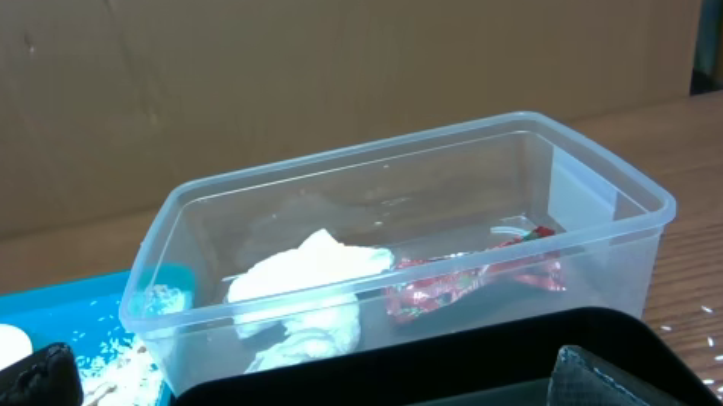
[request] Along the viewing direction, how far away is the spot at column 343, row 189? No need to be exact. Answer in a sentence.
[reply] The spot at column 343, row 189 appears at a camera distance of 17 inches.
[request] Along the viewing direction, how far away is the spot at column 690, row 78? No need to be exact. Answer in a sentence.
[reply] The spot at column 690, row 78 appears at a camera distance of 25 inches.
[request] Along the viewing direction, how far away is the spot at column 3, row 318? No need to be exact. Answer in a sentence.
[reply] The spot at column 3, row 318 appears at a camera distance of 17 inches.
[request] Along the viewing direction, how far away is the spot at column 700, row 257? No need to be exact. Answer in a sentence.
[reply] The spot at column 700, row 257 appears at a camera distance of 15 inches.
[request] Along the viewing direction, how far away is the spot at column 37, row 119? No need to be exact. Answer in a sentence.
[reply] The spot at column 37, row 119 appears at a camera distance of 22 inches.
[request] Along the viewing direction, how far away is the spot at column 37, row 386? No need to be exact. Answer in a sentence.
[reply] The spot at column 37, row 386 appears at a camera distance of 3 inches.
